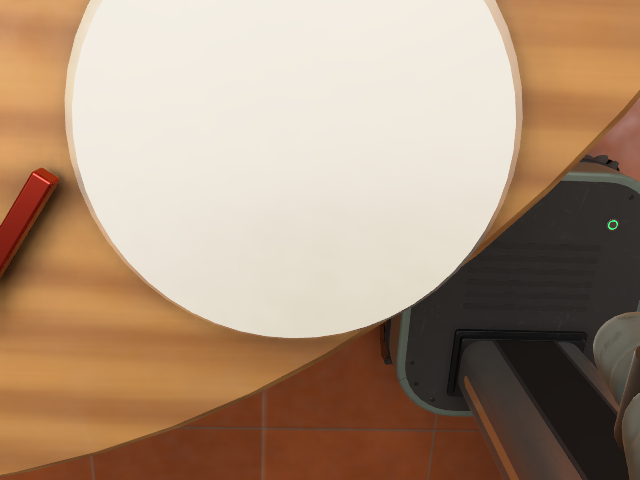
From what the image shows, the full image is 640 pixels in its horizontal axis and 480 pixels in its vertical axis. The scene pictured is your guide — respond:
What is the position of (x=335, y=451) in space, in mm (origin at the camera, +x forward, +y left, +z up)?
(1363, -37, -502)

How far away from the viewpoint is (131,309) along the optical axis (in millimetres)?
401

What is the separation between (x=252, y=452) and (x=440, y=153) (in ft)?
3.835

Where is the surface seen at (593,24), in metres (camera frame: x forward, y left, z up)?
(0.351, -0.167, 0.132)

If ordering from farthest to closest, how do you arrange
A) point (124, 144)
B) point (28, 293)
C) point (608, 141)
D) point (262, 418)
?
1. point (262, 418)
2. point (608, 141)
3. point (28, 293)
4. point (124, 144)

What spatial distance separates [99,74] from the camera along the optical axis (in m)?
0.324

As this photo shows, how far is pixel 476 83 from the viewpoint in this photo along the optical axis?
33.5 centimetres

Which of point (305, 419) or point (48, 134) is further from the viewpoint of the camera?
point (305, 419)

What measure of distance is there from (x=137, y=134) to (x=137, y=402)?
0.672 ft

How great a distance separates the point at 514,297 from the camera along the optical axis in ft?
3.165

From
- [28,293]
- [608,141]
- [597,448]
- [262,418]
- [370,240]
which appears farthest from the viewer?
[262,418]

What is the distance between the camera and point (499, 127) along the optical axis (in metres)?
0.342

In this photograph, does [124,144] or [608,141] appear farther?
[608,141]

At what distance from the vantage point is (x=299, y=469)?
137.6cm

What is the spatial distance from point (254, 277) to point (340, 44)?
0.153 metres

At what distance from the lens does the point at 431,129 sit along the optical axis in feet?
1.135

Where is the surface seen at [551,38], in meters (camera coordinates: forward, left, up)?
(0.352, -0.142, 0.124)

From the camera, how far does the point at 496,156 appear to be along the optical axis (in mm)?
348

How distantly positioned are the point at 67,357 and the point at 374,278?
0.227 metres

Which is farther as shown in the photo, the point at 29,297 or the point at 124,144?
the point at 29,297

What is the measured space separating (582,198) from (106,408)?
777 millimetres

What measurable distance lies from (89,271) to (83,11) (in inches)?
6.51

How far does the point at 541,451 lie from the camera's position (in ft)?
2.337
